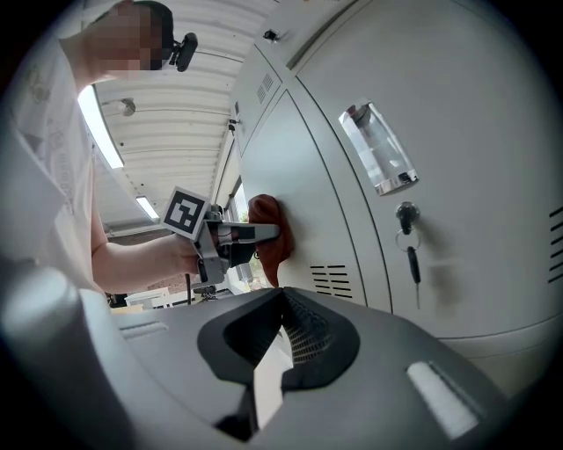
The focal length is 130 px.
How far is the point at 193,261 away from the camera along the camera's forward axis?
7.41 inches

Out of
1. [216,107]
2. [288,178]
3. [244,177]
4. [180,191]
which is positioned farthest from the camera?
[216,107]

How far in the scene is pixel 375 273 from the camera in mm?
123

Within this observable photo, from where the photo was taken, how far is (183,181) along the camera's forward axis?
225.2cm

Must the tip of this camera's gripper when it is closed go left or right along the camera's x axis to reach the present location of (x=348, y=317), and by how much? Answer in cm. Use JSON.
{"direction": "right", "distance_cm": 4.3}

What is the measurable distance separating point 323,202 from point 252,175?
0.790 ft

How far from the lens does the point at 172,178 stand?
2.07 m

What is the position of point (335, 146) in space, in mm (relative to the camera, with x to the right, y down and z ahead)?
(63, -92, 141)

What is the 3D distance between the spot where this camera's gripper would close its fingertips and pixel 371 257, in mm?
105

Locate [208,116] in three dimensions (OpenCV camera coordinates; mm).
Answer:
(-960, -1382, 1330)

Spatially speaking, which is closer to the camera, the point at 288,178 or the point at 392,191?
the point at 392,191

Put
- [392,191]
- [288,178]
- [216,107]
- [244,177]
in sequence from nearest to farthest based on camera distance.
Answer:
[392,191] → [288,178] → [244,177] → [216,107]

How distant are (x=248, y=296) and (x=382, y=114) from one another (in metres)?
0.20

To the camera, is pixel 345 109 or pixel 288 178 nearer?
pixel 345 109

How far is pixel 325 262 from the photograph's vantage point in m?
0.18

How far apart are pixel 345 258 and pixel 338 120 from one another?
169 mm

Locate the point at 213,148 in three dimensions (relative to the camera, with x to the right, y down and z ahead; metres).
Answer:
(-1.126, -1.209, 1.858)

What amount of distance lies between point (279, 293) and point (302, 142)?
0.20 m

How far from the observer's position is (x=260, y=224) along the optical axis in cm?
21.7

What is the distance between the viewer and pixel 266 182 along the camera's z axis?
28.6 centimetres

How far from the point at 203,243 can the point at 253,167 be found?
234 millimetres

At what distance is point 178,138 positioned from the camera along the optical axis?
1427 mm

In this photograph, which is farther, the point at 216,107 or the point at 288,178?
the point at 216,107

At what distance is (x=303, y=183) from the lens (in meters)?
0.19

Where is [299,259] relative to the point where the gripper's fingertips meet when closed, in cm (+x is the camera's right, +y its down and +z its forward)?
(3.6, 1.2, 12.0)

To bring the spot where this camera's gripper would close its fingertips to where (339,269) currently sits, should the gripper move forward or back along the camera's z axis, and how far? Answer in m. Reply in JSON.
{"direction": "forward", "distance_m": 0.055}

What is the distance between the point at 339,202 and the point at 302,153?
0.10 meters
